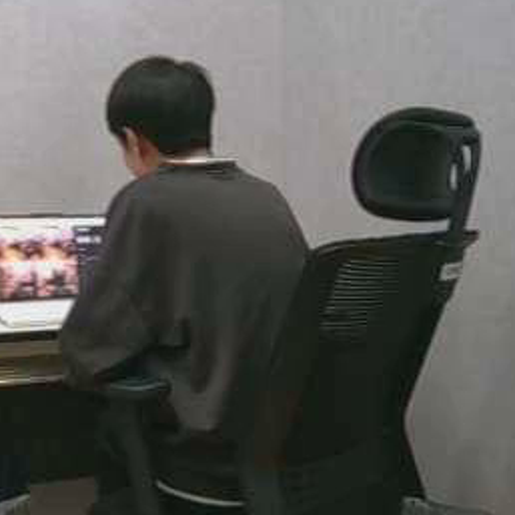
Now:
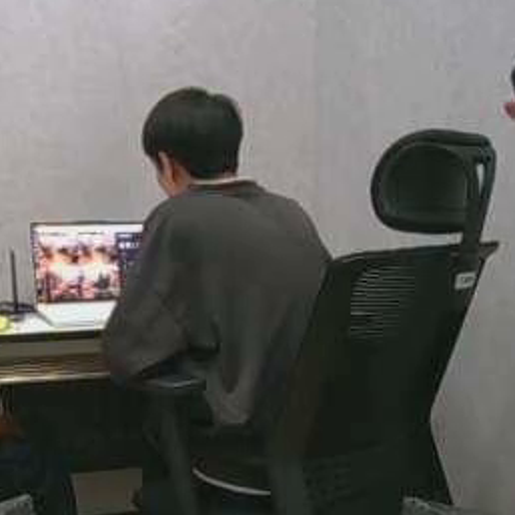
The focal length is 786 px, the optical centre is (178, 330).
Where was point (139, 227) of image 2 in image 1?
[98, 219]
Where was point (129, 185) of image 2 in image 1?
[86, 176]
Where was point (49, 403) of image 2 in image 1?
[1, 410]
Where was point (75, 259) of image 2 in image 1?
[28, 255]
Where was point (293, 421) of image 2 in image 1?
[274, 429]
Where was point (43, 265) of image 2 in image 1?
out of view
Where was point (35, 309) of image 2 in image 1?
out of view
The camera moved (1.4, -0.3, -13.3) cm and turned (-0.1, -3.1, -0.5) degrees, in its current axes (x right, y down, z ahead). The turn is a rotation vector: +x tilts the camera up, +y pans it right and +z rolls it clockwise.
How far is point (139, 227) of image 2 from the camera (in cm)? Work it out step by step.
Same point in image 1: (98, 219)
Lens distortion: small
Corrected for the turn = (98, 219) rotated by (0.1, 3.1, 0.5) degrees = (142, 218)
Shift in y = 218 - 227 = -9 px, too small to triangulate
Estimated depth ~ 225.4 cm
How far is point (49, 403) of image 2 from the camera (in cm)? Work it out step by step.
Same point in image 1: (1, 410)
Lens distortion: small
Corrected for the turn = (1, 410) rotated by (0.1, 3.1, 0.5) degrees = (45, 406)
Shift in x = 45 - 49 = -4 px, too small to triangulate
Estimated depth ~ 197.5 cm
